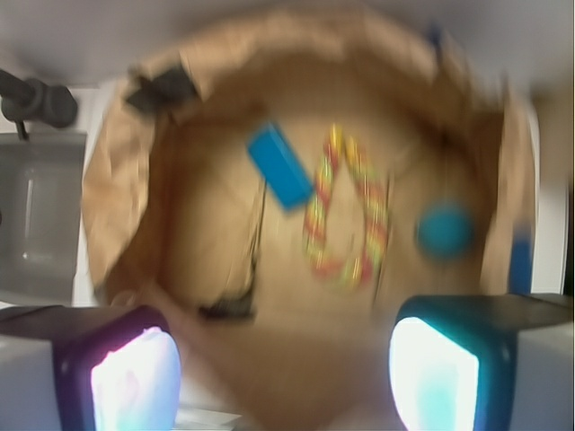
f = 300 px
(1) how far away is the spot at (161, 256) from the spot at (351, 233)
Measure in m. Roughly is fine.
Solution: 0.16 m
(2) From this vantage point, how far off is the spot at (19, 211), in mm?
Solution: 358 mm
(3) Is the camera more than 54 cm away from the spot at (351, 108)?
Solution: Nope
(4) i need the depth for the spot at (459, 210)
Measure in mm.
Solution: 215 mm
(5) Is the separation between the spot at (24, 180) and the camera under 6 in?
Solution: Nope
